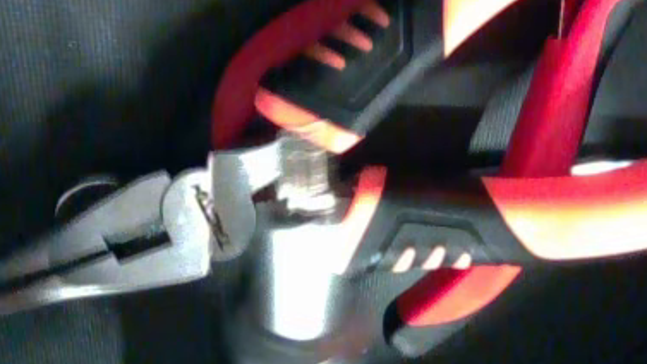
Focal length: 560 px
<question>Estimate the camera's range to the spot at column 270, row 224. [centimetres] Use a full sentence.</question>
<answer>In camera coordinates, the spot at column 270, row 224 has a depth of 8.6 cm.</answer>
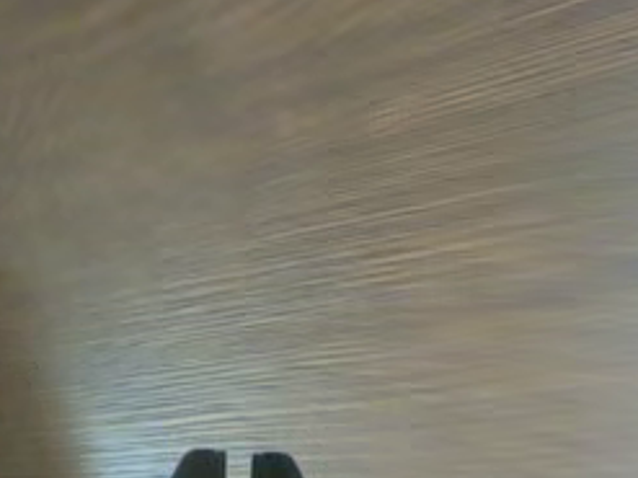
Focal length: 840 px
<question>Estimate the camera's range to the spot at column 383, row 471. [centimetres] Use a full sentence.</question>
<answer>In camera coordinates, the spot at column 383, row 471 has a depth of 22.7 cm.</answer>
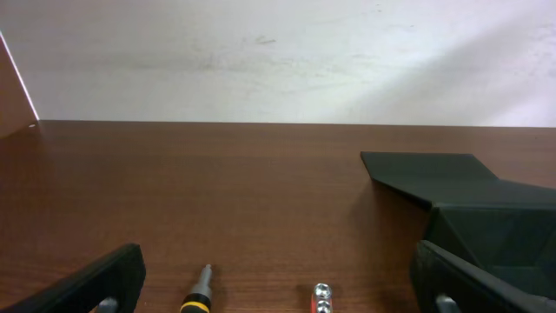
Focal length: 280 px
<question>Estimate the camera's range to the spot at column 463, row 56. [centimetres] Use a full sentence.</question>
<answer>In camera coordinates, the spot at column 463, row 56 has a depth of 56.5 cm.</answer>
